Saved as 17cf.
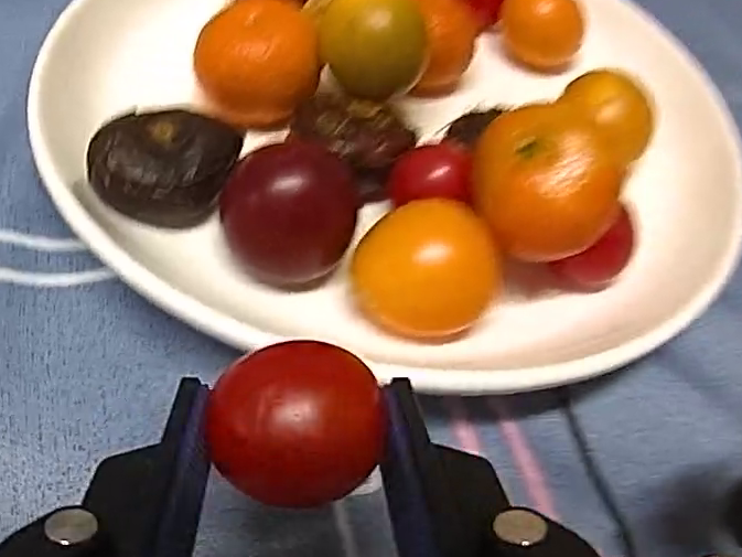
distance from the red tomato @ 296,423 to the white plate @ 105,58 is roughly 18.4 cm
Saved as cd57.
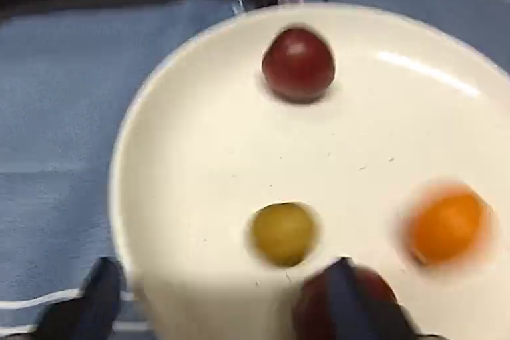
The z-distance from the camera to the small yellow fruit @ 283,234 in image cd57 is 15.7 cm.
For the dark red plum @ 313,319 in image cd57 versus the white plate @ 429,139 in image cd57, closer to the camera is the dark red plum.
